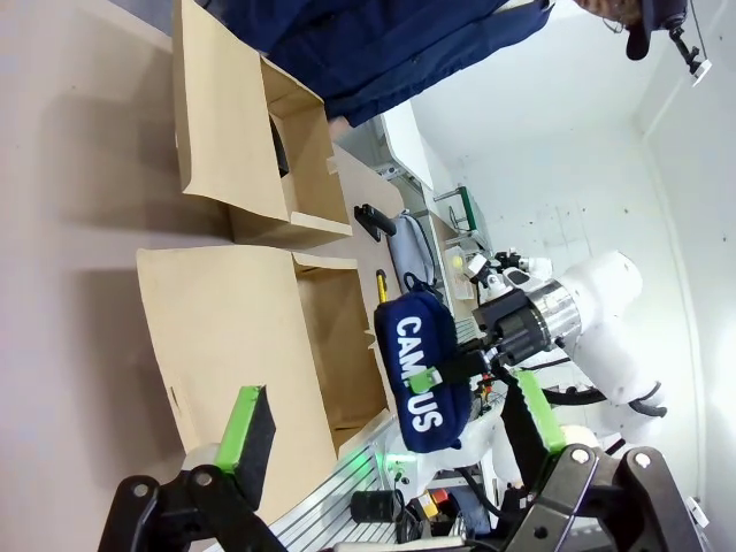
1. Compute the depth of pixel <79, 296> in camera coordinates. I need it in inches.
Depth: 11.5 inches.
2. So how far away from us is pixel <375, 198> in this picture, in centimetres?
Depth: 105.1 centimetres.
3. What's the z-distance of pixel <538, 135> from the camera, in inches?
The depth is 127.7 inches.
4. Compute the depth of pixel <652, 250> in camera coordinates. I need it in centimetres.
Looks like 299.7 centimetres.
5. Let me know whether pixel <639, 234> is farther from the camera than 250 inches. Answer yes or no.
No.
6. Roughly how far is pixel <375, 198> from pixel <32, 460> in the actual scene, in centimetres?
It's about 94.4 centimetres.
